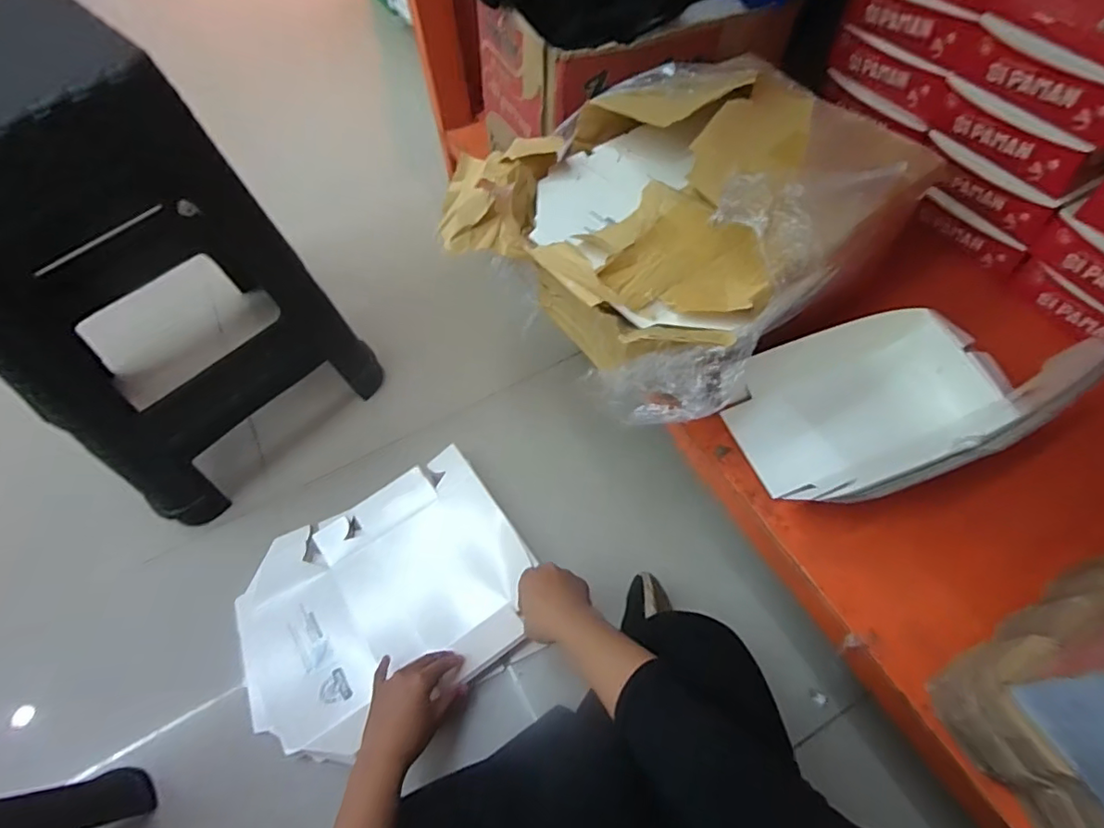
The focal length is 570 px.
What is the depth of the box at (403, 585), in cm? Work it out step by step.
Edges: (251, 723), (522, 539)
Real size ~ 41.9 cm
Apparent size = sqrt((522 - 251)**2 + (723 - 539)**2) = 328 px
Depth = focal length * real size / apparent size = 570 * 41.9 / 328 = 72.8 cm
